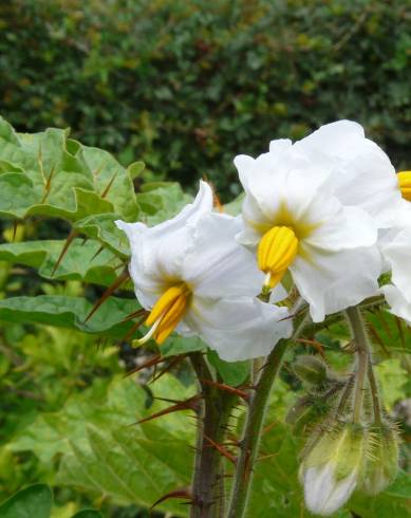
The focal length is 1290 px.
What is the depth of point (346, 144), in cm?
23.4
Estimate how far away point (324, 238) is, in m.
0.225
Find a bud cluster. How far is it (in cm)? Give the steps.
Position in the image: (338, 442)
Edges: (311, 357), (355, 488)
Span in pixels = sqrt((355 - 311)^2 + (488 - 357)^2) = 138 px
Actual span: about 2.8 cm
Distance = focal length * actual span / span in pixels = 1290 * 2.8 / 138 = 26.2 cm
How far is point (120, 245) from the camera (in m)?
0.261
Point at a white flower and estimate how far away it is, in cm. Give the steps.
Position in the image: (306, 228)
Edges: (249, 156), (357, 302)
Span in pixels = sqrt((357 - 249)^2 + (302 - 156)^2) = 182 px
Actual span: about 3.2 cm
Distance = focal length * actual span / span in pixels = 1290 * 3.2 / 182 = 22.7 cm
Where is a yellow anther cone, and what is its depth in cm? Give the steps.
Position in the image: (277, 253)
Edges: (267, 285), (284, 226)
Span in pixels = sqrt((284 - 267)^2 + (285 - 226)^2) = 61 px
Actual span: about 1.1 cm
Distance = focal length * actual span / span in pixels = 1290 * 1.1 / 61 = 23.3 cm
